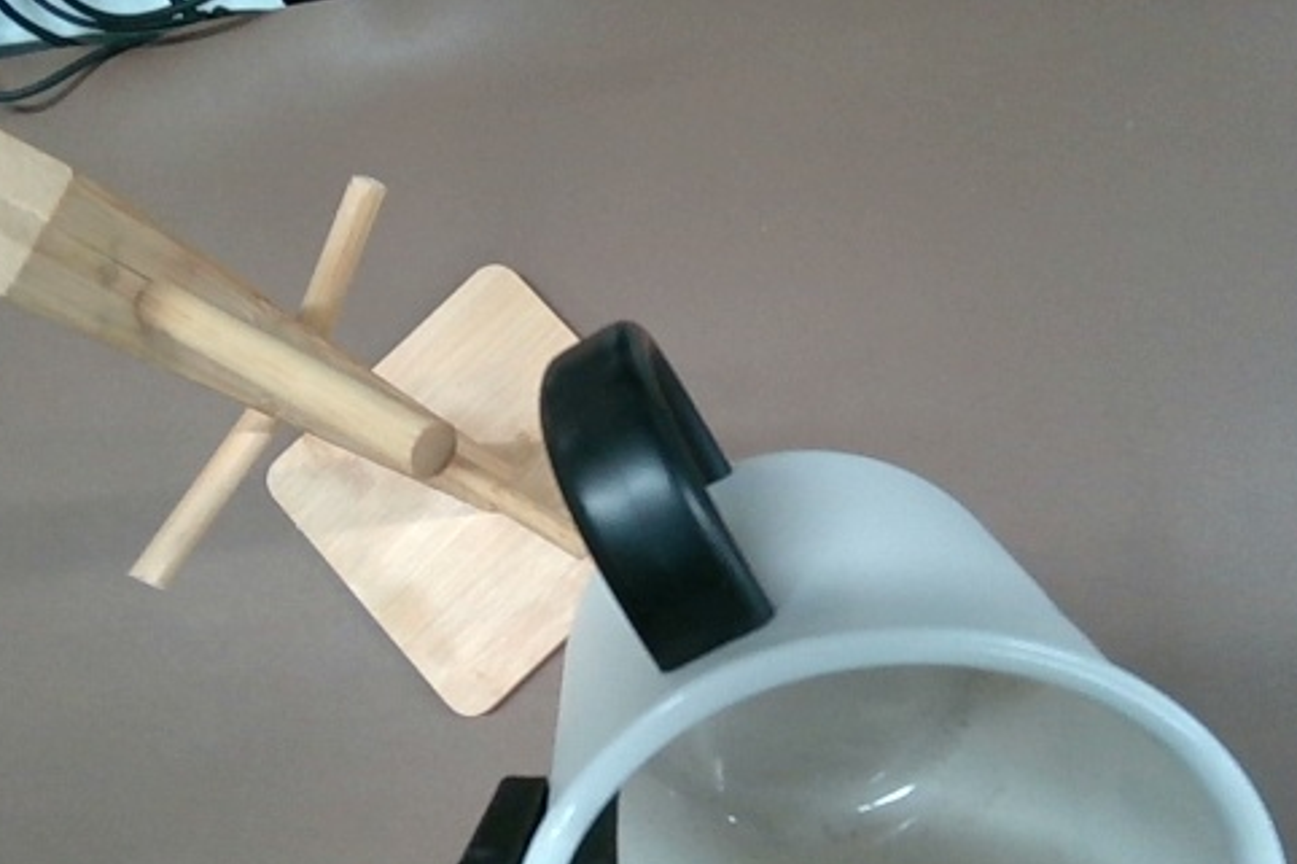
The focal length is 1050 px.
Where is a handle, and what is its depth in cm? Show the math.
Position in the image: (633, 448)
Opposite edges: (578, 345), (726, 641)
Apparent span = sqrt((726 - 578)**2 + (641 - 345)**2) = 331 px
True span ~ 3.7 cm
Distance from the camera = focal length * true span / apparent span = 1050 * 3.7 / 331 = 11.7 cm
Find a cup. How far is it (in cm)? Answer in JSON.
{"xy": [840, 722], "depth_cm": 20.0}
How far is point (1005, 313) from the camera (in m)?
0.479
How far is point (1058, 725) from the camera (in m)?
0.170
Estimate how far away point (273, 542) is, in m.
0.508
